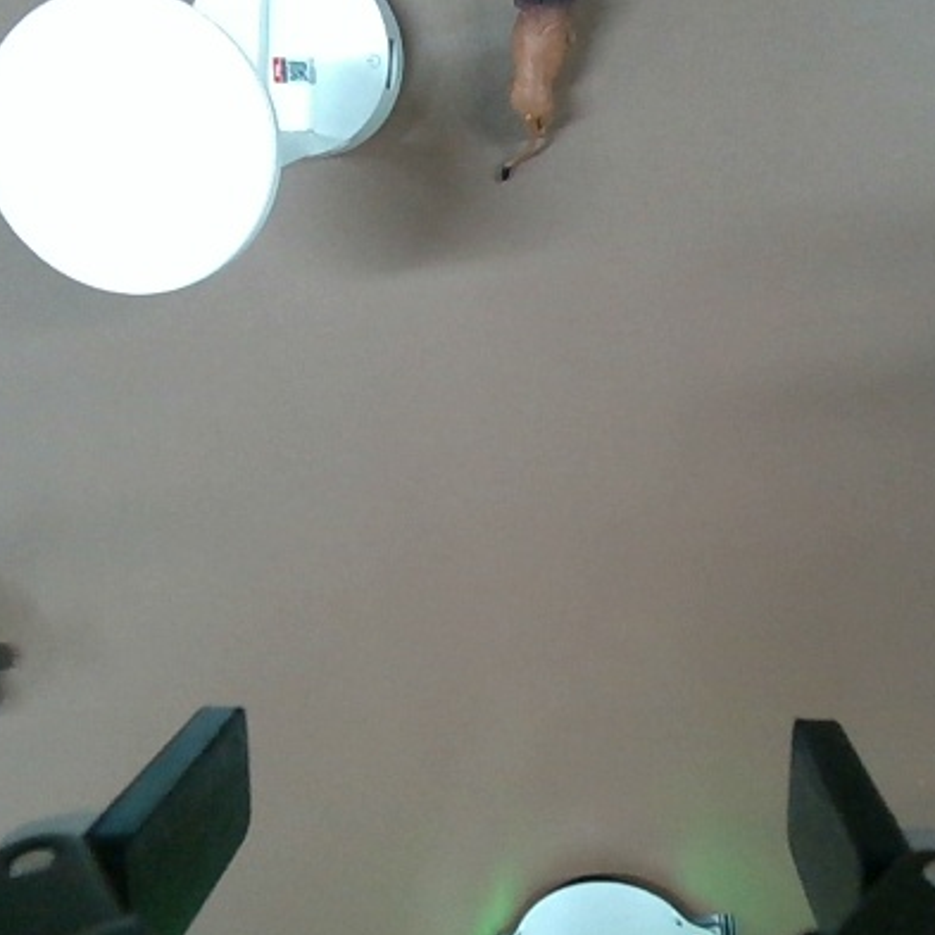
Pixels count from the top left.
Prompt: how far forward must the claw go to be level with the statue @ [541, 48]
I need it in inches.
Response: 14.0in.

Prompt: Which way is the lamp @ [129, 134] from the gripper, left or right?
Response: Left.

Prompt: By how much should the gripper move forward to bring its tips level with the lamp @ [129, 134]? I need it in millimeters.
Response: 210mm.

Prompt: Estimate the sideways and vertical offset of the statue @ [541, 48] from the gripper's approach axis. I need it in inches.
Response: Left: 0.4in and up: 9.3in.

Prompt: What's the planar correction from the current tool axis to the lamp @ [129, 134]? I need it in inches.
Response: Left: 6.5in and up: 6.2in.

